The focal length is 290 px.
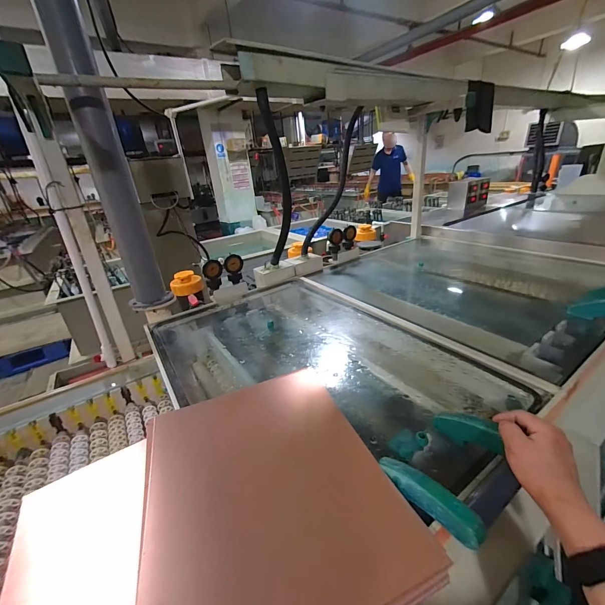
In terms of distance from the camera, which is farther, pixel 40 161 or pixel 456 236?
pixel 456 236

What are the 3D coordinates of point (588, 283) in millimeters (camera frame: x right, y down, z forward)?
(1141, -77, 1161)

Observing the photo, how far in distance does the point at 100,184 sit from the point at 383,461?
44.78 inches

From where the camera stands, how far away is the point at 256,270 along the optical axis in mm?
1293

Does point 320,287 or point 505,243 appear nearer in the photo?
point 320,287

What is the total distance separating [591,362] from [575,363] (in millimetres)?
32

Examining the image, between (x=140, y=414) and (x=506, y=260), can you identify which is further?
(x=506, y=260)

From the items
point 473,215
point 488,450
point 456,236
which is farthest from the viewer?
point 473,215

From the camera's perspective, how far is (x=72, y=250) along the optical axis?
88.8cm

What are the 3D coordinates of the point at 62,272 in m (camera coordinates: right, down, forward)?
(-1.752, -0.222, 2.126)

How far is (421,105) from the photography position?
4.770ft

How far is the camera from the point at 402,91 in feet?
4.455

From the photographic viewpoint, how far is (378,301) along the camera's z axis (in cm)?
103.5

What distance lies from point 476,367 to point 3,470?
1.187 metres

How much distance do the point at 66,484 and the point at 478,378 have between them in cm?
97.1

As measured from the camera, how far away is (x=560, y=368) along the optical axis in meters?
0.654

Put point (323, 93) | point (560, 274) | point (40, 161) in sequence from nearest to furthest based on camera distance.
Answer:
1. point (40, 161)
2. point (323, 93)
3. point (560, 274)

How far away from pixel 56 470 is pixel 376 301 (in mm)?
1027

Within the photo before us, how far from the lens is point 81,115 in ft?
2.852

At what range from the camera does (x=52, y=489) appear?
662mm

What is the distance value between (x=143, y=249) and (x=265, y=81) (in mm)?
706

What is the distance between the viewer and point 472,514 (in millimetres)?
334

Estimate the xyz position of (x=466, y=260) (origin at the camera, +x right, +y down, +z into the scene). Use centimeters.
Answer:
(92.6, -23.7, 164.6)
